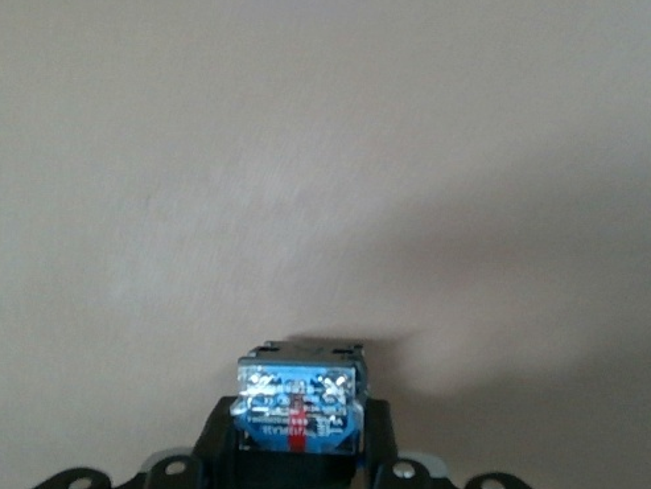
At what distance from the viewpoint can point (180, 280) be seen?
0.612ft

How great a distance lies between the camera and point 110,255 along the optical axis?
192 millimetres

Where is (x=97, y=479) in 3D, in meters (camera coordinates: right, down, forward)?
(-0.050, 0.052, 0.114)

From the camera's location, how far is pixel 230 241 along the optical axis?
0.598ft

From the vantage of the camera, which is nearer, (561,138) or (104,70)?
(561,138)

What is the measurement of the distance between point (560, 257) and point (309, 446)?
0.317 feet

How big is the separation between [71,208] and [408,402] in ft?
0.466

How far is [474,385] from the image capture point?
0.549ft

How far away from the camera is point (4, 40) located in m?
0.196

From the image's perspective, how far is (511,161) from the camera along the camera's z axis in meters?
0.162

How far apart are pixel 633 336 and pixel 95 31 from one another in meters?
0.213

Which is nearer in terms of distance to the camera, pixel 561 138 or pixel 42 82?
pixel 561 138

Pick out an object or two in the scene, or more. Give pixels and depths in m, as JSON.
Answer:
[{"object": "blue-bodied button", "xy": [299, 401], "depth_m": 0.133}]

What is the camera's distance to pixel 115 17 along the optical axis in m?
0.187

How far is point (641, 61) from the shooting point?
0.154 m

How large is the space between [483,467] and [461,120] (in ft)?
0.375

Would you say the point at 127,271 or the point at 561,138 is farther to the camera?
the point at 127,271

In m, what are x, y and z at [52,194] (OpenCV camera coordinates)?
(-0.103, -0.019, 0.195)
